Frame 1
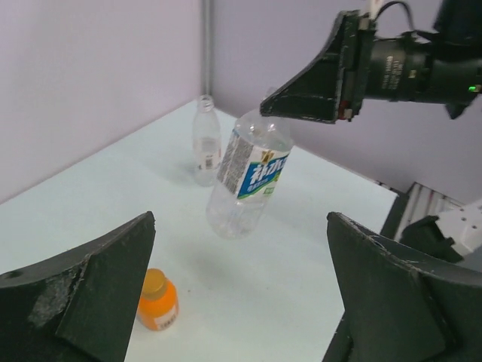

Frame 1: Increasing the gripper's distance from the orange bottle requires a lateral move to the right.
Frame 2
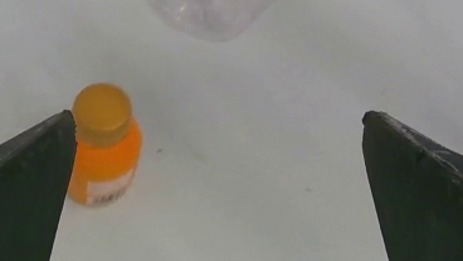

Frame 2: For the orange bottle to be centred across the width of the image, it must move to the right.
